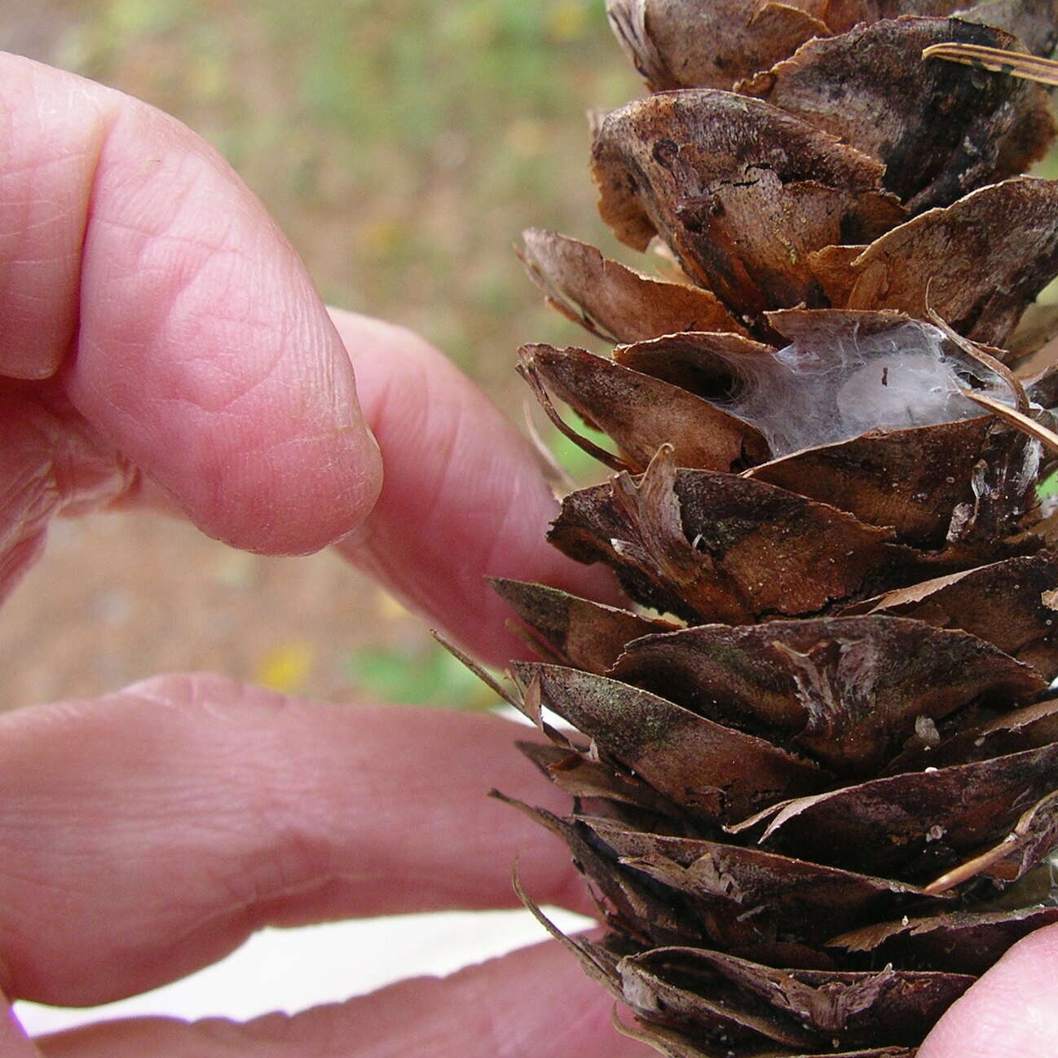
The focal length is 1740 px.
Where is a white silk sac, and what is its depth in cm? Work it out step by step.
Position in the image: (857, 385)
Edge pixels: (713, 401), (994, 371)
Apparent size = √((994 - 713)² + (401 - 371)²) = 283 px
Real size ≈ 1.7 cm
Depth = focal length · real size / apparent size = 1740 · 1.7 / 283 = 10.5 cm
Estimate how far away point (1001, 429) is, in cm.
10.2
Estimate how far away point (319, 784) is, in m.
0.148
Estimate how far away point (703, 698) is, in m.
0.104
